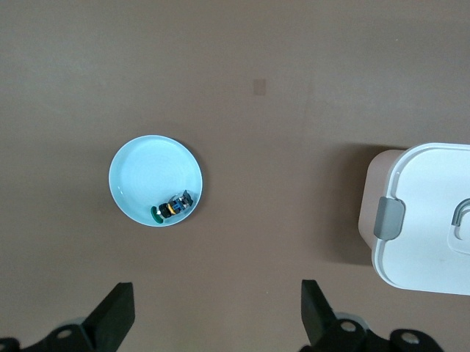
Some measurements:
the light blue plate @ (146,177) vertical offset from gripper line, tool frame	Up 0.03 m
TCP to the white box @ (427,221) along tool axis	0.26 m
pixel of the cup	Not found
